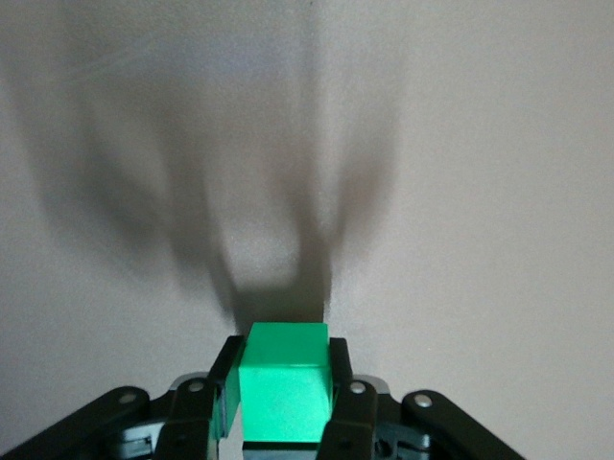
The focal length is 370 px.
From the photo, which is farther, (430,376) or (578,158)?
(430,376)

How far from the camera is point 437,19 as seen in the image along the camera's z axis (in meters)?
0.13

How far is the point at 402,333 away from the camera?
0.19 m

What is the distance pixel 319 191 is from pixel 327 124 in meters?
0.03

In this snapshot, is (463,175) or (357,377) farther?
(463,175)

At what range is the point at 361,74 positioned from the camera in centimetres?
14.0

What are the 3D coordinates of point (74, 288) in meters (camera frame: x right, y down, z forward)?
(-0.108, 0.025, 0.169)

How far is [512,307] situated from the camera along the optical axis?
190 millimetres

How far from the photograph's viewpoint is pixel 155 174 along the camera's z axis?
0.15 m

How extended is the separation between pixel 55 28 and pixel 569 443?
341 mm

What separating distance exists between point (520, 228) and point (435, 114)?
70 millimetres

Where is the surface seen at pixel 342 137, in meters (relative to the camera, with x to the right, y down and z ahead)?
(0.013, -0.039, 0.150)

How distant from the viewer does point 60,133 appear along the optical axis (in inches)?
5.55

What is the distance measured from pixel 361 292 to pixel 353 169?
2.40 inches

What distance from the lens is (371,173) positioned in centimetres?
15.7

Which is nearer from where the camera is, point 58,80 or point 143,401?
point 143,401

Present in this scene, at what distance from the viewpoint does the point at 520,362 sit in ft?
0.67
